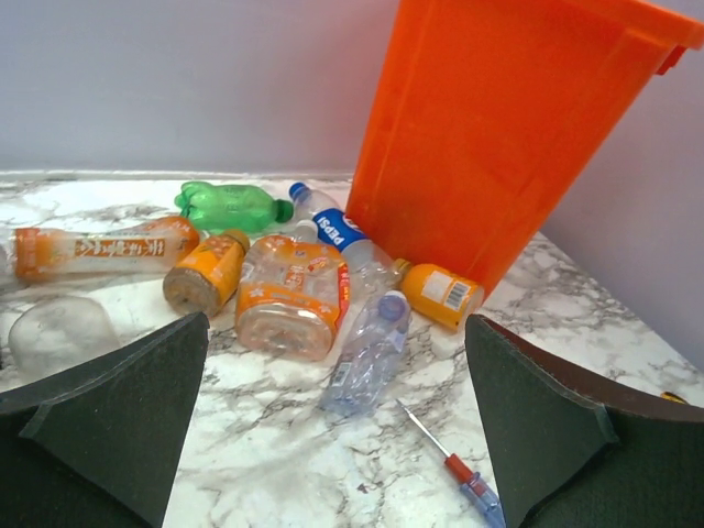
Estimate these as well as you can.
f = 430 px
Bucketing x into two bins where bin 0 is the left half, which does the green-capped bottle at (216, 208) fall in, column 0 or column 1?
Column 0
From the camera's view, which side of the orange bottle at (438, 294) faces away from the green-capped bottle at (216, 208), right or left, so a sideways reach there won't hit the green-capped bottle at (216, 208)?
Right
